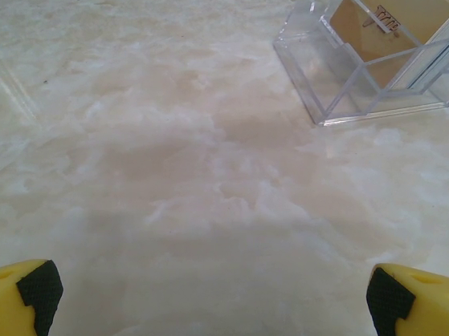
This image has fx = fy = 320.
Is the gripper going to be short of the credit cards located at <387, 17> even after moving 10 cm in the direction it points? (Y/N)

Y

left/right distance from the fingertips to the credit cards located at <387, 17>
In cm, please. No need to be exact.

right: 11

